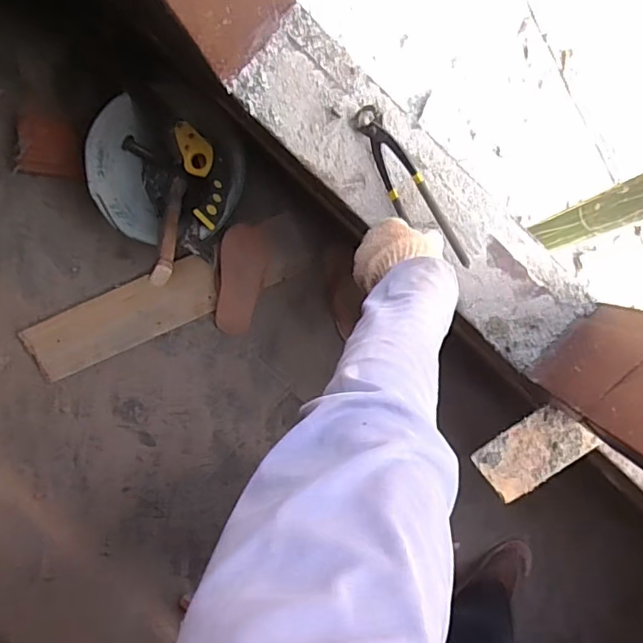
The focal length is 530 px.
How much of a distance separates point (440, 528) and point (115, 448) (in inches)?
40.93

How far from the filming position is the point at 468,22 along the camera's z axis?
1707 millimetres

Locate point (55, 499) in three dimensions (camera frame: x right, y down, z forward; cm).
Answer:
(-57.6, 38.6, 115.0)

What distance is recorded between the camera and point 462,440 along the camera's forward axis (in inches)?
47.80

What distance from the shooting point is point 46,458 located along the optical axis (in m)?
1.139

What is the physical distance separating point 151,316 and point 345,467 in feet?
3.020

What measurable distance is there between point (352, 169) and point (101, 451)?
86.4 cm

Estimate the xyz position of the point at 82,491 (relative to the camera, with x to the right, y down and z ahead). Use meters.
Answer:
(-0.519, 0.368, 1.150)

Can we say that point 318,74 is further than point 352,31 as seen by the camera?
No

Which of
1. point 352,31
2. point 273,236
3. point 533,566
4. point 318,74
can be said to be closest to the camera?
point 318,74

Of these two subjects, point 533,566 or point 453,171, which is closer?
point 453,171

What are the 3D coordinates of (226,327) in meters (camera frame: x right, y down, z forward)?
(-0.196, 0.013, 1.094)

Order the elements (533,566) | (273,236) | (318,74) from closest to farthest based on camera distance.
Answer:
(318,74)
(273,236)
(533,566)

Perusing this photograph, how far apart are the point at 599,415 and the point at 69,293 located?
992mm

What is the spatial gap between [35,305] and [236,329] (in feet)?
1.381

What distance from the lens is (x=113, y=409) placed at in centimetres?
112.3

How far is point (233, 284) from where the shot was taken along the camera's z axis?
106.5 centimetres

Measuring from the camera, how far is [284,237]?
107.1cm

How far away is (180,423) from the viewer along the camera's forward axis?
1.144 m

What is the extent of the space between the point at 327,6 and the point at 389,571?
1.844 meters

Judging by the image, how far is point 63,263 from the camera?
3.576 feet

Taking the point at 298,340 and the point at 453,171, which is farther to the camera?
the point at 298,340

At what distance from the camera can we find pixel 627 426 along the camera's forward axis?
1.414 feet
